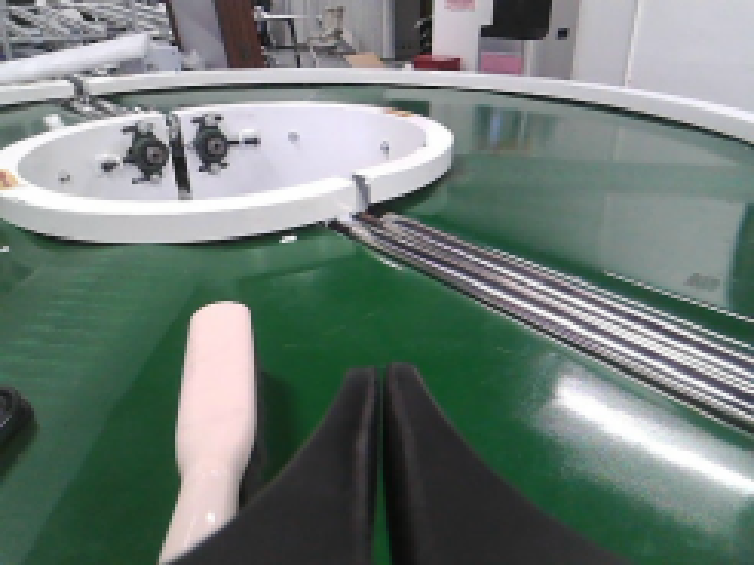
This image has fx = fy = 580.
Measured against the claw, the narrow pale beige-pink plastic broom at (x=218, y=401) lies left.
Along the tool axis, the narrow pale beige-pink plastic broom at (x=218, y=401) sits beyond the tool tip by 140 mm.
